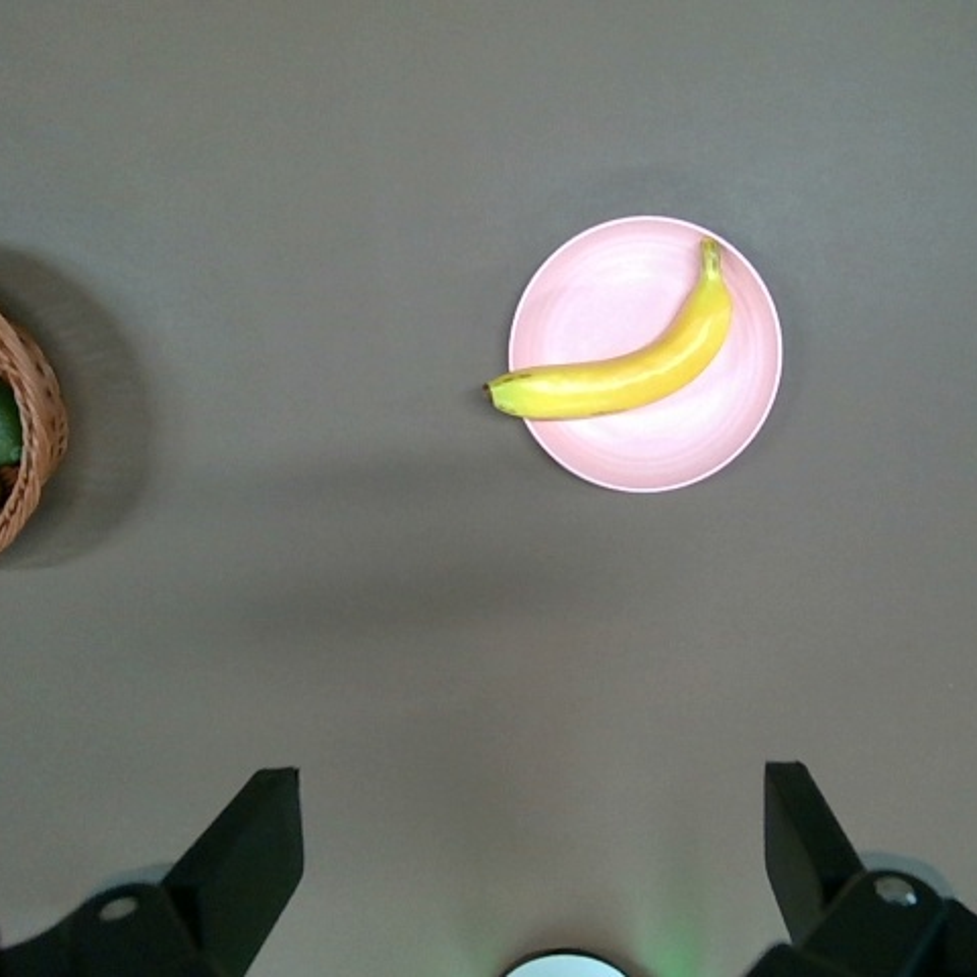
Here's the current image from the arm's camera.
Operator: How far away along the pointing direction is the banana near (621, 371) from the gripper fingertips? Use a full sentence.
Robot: Measured along the approach axis, the fingertips are short of the banana near (621, 371) by 40.9 centimetres.
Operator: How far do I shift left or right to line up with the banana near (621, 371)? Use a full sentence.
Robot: The off-center distance of the banana near (621, 371) from the gripper centerline is 4.1 centimetres to the right.
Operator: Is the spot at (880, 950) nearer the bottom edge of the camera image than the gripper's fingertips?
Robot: Yes.
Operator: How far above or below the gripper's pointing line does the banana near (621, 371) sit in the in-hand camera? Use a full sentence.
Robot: For the arm to point straight at the banana near (621, 371), its up/down shift in the gripper's own frame is 9.8 centimetres up.
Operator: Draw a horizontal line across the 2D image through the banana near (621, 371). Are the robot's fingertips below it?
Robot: Yes.
